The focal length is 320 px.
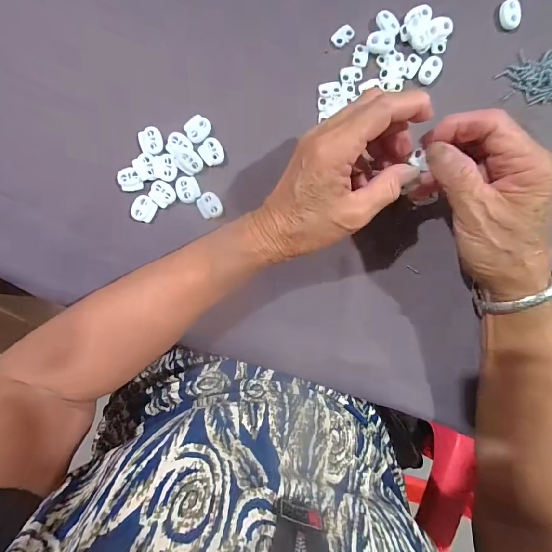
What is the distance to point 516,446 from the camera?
0.253 metres

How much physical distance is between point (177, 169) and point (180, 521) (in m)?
0.245

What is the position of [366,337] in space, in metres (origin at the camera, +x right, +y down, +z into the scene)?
(0.083, 0.056, 0.295)

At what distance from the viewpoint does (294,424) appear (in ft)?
0.821

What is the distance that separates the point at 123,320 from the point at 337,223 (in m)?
0.168

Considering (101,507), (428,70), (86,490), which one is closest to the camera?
(101,507)

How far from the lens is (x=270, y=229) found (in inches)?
8.88

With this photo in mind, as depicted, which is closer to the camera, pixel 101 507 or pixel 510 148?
pixel 101 507

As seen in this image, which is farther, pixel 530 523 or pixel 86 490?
pixel 530 523

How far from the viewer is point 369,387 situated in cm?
29.8

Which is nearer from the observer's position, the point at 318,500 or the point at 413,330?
the point at 318,500

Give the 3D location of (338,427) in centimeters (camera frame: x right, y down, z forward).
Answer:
(5.1, 12.4, 26.3)

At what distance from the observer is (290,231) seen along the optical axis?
21.8cm

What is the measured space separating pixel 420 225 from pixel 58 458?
12.71 inches

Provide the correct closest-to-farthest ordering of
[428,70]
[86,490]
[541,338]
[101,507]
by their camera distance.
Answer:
[101,507], [86,490], [541,338], [428,70]

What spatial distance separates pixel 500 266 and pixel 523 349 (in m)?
0.072

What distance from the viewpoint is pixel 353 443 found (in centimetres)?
26.0

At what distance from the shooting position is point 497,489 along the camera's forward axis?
0.274 meters

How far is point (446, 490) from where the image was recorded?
336 millimetres

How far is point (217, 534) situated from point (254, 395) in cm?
11.8

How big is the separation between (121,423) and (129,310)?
0.143 m

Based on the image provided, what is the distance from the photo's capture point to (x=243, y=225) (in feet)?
0.798

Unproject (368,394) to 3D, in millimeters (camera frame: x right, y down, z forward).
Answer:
(86, 110, 299)
